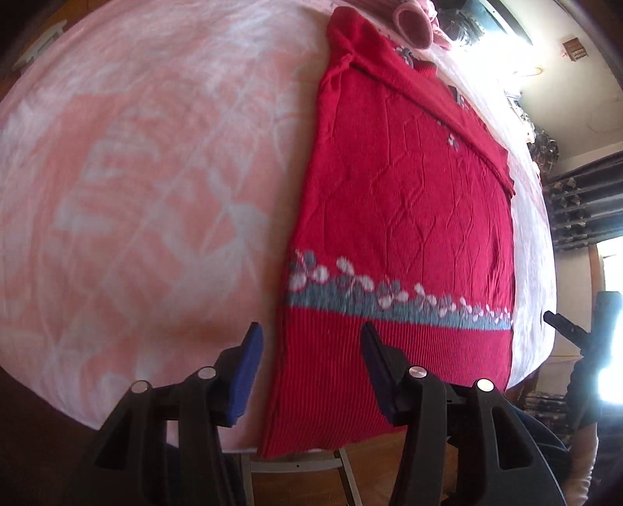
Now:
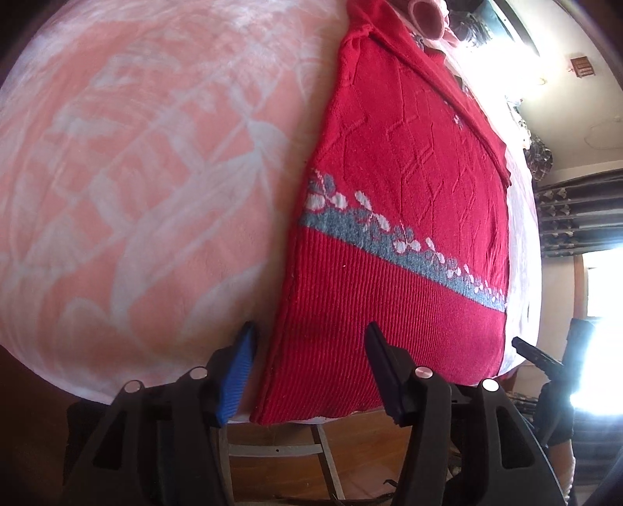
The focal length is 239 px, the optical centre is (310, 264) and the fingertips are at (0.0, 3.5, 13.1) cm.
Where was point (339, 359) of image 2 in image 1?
[329, 407]
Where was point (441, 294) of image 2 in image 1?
[433, 334]
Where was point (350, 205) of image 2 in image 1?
[331, 275]
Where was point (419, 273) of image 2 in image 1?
[406, 322]
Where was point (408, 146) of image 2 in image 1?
[395, 193]
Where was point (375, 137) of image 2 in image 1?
[357, 193]
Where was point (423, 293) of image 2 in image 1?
[412, 338]
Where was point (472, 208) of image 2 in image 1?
[470, 236]
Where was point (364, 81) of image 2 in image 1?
[345, 128]
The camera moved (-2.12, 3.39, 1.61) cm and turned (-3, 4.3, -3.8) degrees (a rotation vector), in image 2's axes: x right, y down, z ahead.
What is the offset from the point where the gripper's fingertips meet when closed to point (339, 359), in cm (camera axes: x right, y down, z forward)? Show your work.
In image 1: (329, 407)
Lens distortion: large, but it mostly cancels out here
Without the rotation = (329, 407) rotated by (3, -4.3, 3.8) degrees = (302, 391)
Shift in x = 302 − 339 = -37 px
Pixels from centre = 302 − 310 = -8 px
Depth = (focal length × move right − pixels from centre × move ahead) ÷ shift = (239 × (-2.12) − (-8) × 1.61) ÷ (-37) = (-506.68 − (-12.88)) ÷ (-37) = -493.8 ÷ (-37) = 13.3 cm
Right of the camera ≈ 1.7 cm
Down from the camera ≈ 5.7 cm
Offset = (right, down, depth) − fingertips = (1.7, 5.7, 13.3) − (0.0, 3.5, 13.1) = (1.7, 2.2, 0.2) cm
Between the fingers? no
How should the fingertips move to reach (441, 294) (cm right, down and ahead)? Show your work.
In image 1: (433, 334)
Lens distortion: large, but it mostly cancels out here
Without the rotation = (433, 334) rotated by (3, -4.3, 3.8) degrees = (405, 326)
Shift in x = 405 − 441 = -36 px
Pixels from centre = 405 − 310 = 95 px
Depth = (focal length × move right − pixels from centre × move ahead) ÷ shift = (239 × (-2.12) − 95 × 1.61) ÷ (-36) = (-506.68 − 152.95) ÷ (-36) = -659.63 ÷ (-36) = 18.3 cm
Right of the camera ≈ 11.3 cm
Down from the camera ≈ 2.6 cm
Offset = (right, down, depth) − fingertips = (11.3, 2.6, 18.3) − (0.0, 3.5, 13.1) = (11.3, -0.9, 5.2) cm
Between the fingers? no
